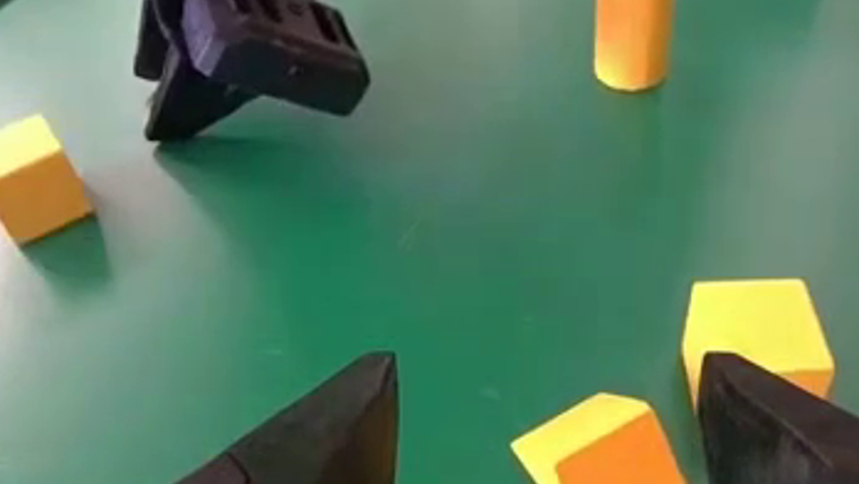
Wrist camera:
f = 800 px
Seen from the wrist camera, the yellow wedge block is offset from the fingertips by 1.8 centimetres to the right.
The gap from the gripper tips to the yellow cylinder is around 23.0 centimetres.
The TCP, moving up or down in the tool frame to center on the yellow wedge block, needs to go 5.9 centimetres down.
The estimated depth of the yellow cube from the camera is 20.1 centimetres.
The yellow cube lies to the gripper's right.
